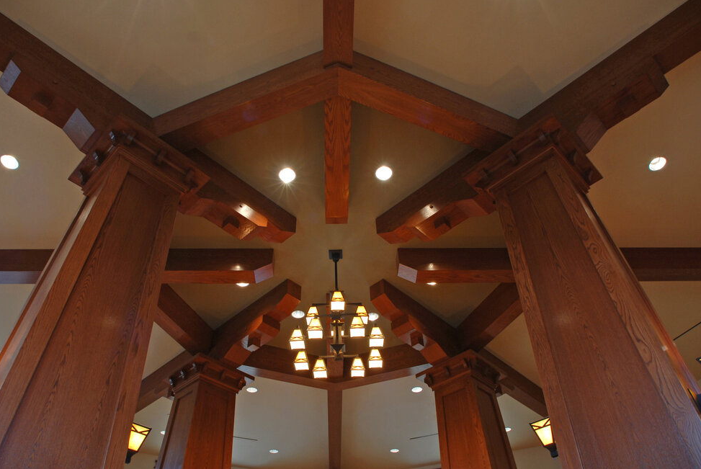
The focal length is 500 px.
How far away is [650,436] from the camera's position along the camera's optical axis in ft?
8.06

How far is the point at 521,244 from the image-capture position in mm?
3700

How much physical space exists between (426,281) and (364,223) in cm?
94

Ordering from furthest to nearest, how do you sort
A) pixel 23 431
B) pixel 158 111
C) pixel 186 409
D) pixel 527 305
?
pixel 186 409 > pixel 158 111 > pixel 527 305 > pixel 23 431

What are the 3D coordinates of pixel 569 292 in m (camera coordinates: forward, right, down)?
(3.21, 1.38, 0.37)

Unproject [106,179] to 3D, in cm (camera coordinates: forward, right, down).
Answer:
(350, -172, -39)

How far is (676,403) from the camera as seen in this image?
7.99 feet

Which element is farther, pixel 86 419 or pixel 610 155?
pixel 610 155

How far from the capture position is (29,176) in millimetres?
4655

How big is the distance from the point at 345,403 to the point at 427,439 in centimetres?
200

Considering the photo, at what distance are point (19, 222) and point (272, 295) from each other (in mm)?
2883

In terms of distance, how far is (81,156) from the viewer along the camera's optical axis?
465 centimetres

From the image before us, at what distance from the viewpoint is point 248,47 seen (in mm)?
3953

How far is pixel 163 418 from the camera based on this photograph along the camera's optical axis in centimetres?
852

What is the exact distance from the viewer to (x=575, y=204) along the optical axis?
3.47 m

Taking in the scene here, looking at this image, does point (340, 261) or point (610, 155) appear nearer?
point (610, 155)

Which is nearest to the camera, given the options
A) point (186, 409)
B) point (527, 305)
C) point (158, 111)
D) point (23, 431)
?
point (23, 431)

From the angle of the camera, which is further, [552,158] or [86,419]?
[552,158]

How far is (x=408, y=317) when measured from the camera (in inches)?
250

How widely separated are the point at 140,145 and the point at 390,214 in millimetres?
2618

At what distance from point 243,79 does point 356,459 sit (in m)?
8.30

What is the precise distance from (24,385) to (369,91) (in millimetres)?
3075

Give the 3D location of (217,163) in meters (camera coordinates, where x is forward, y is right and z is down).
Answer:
(4.92, -1.31, -0.70)
